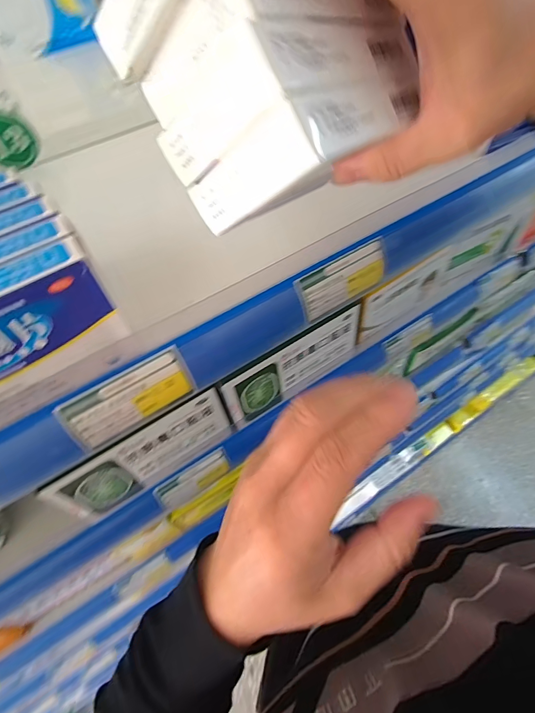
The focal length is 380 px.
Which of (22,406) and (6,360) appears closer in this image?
(6,360)

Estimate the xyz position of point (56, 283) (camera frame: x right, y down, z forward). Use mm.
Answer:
(-91, -32, 162)

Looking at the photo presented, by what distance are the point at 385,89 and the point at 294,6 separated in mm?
58

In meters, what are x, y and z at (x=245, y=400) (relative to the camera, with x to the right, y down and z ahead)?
(-0.020, 0.039, 0.344)

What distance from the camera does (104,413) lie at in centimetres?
21.8

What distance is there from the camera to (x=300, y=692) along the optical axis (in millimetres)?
238

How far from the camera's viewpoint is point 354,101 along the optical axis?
15.3cm

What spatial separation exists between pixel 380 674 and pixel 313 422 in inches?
6.25

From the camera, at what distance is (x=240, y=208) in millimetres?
166

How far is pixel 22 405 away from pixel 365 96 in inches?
8.75

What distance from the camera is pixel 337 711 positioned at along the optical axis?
0.687 ft

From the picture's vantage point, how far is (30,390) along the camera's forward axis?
0.19m

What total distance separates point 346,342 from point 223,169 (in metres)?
0.25

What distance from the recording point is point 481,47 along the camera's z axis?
0.15 metres

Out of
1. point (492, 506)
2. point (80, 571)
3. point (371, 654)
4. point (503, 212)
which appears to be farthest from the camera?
point (492, 506)

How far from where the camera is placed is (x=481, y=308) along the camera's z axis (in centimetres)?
59.9

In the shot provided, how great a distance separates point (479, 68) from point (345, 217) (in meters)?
0.15

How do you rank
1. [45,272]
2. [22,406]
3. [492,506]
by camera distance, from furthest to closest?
1. [492,506]
2. [22,406]
3. [45,272]

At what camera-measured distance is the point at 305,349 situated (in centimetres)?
34.5

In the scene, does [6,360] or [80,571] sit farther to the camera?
[80,571]

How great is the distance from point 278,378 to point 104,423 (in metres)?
0.17

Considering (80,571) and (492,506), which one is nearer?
(80,571)

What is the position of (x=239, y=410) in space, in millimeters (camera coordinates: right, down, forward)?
(-25, 50, 352)
